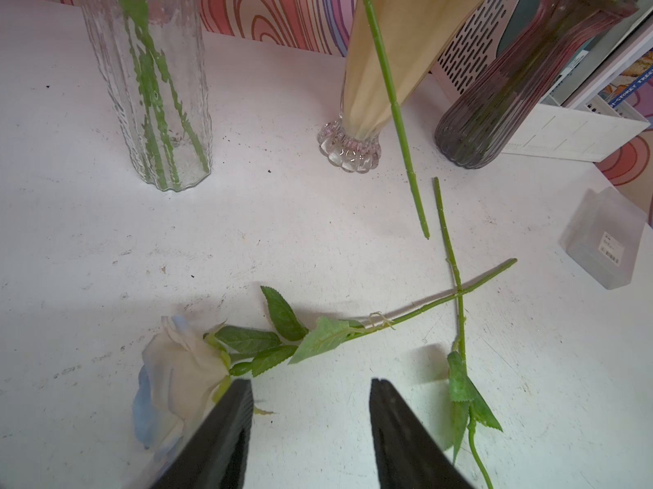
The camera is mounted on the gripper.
the white rose located at (183,369) left/right of gripper	left
camera depth of the white rose located at (183,369) (inches)	6.4
